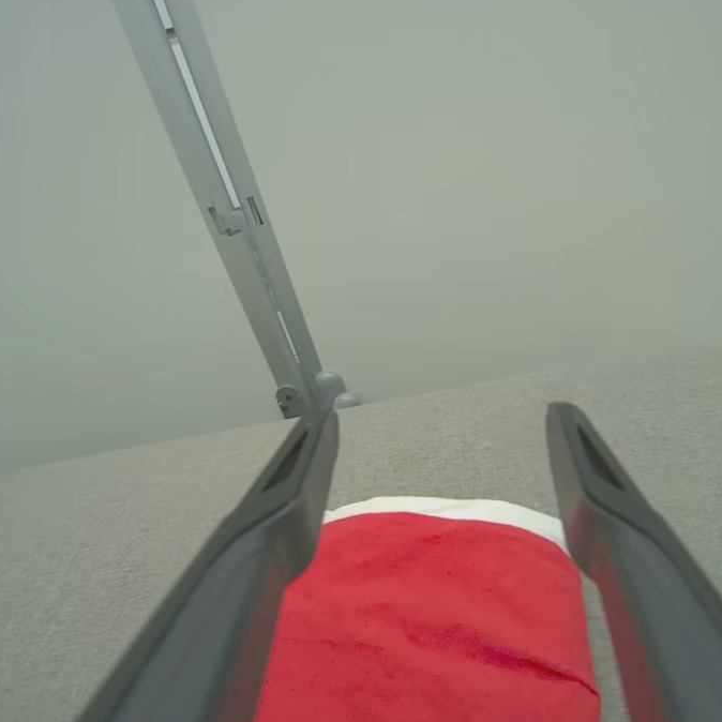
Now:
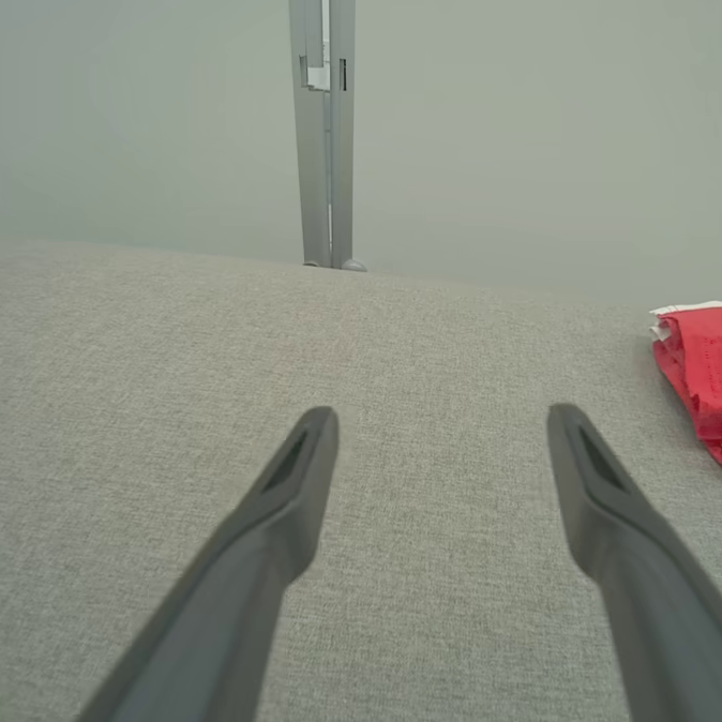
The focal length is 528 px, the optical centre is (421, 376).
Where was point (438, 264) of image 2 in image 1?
[407, 350]
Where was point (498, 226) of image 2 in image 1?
[453, 299]
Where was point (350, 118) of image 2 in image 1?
[276, 246]
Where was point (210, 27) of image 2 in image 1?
[118, 208]
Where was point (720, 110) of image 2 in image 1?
[634, 125]
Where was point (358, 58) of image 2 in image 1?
[265, 192]
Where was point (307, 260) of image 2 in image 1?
[282, 392]
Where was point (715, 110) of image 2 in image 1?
[629, 127]
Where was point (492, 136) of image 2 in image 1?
[417, 221]
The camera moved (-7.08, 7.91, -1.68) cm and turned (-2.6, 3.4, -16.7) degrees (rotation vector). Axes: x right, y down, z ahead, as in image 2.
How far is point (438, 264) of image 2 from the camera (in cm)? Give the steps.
Match in image 1: (407, 350)
Lens distortion: small
With the camera's turn undone = (407, 350) rotated by (2.6, -3.4, 16.7) degrees = (388, 319)
Disparity in y = 319 - 264 = 55 px
Pixels from centre = 319 - 376 = -57 px
Depth = (focal length * move down - pixels from centre * move ahead) / disparity = (528 * 7.91 - (-57) * (-1.68)) / 55 = (4176.48 - 95.76) / 55 = 4080.72 / 55 = 74.2 cm
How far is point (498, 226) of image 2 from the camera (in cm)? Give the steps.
Match in image 1: (453, 299)
Lens distortion: small
With the camera's turn undone = (453, 299) rotated by (2.6, -3.4, 16.7) degrees = (447, 283)
Disparity in y = 283 - 226 = 57 px
Pixels from centre = 283 - 376 = -93 px
Depth = (focal length * move down - pixels from centre * move ahead) / disparity = (528 * 7.91 - (-93) * (-1.68)) / 57 = (4176.48 - 156.24) / 57 = 4020.24 / 57 = 70.5 cm
